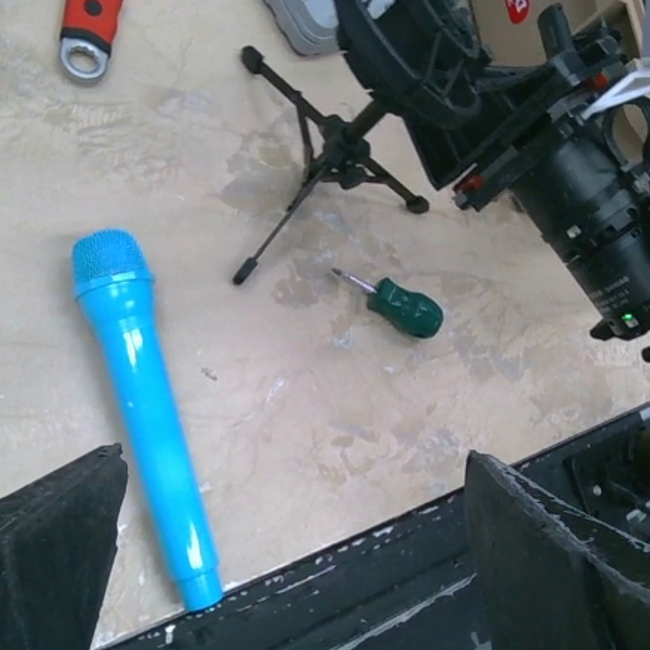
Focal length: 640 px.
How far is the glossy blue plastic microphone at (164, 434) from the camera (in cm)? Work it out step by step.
Physical size ≈ 23.2 cm
Edges: (95, 233), (221, 598)
Apparent size = √((221 − 95)² + (598 − 233)²) = 386 px
Distance from the camera = focal length × physical size ÷ apparent size = 640 × 23.2 ÷ 386 = 38.5 cm
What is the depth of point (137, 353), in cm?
38.1
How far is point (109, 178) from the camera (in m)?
0.434
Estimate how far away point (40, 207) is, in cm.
40.8
